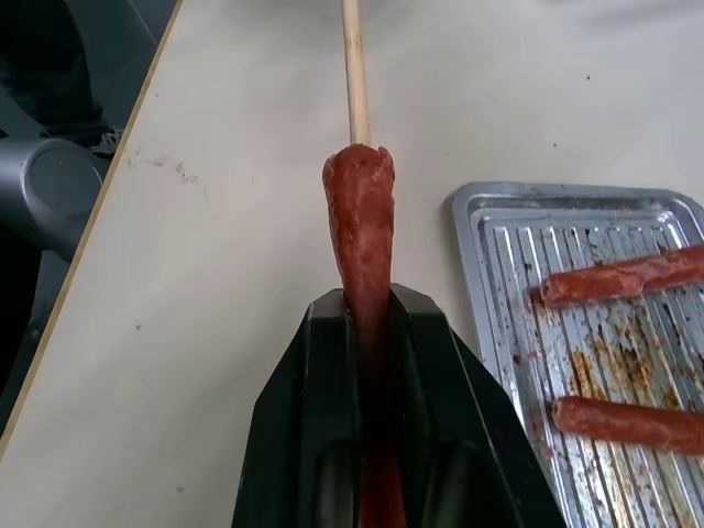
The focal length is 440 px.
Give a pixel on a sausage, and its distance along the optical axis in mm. (361, 238), 86 mm
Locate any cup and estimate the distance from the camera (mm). Not in view.
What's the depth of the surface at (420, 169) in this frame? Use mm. 231
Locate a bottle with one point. Not visible.
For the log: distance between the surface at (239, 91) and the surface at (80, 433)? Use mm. 185
